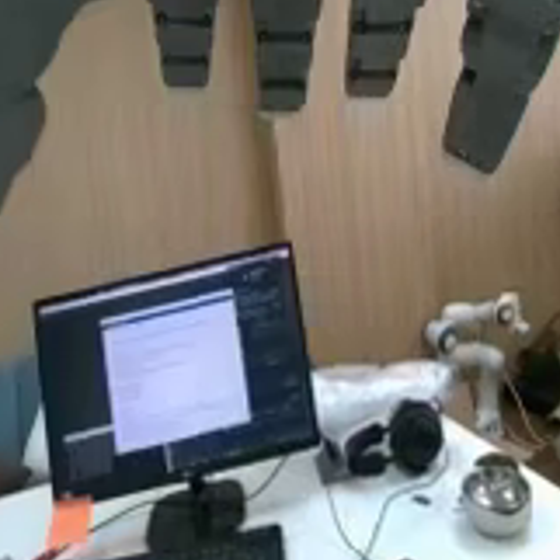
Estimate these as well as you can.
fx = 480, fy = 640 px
(1) Please estimate how far the monitor at pixel (179, 370) lies from point (259, 158). Answer in millimeters. No need to be exact.
Solution: 1919 mm
(2) How far apart are point (262, 286) and point (339, 443) in real space, point to point? Answer in millimeters. No need to be exact.
Solution: 342 mm
(3) So how far away from us is point (259, 158) in this picture? Answer in millimeters. No need to be exact.
Solution: 2767 mm
(4) Check whether the distance from the camera to the monitor at pixel (179, 370) exceeds 2000 mm. Yes or no?
Solution: no
(5) How far is point (339, 443) from where the picture was taken? Answer in millimeters. No need to be exact.
Solution: 1111 mm
(6) What depth would a depth sensor at the camera report for point (231, 200)? Answer in millimeters. No need to be exact.
Solution: 2736 mm
(7) For this image, is point (269, 450) less than 500 mm away from the camera? Yes or no?
Solution: no
(8) Is the camera closer to point (40, 314) than to point (450, 325)? Yes or no?
Solution: yes
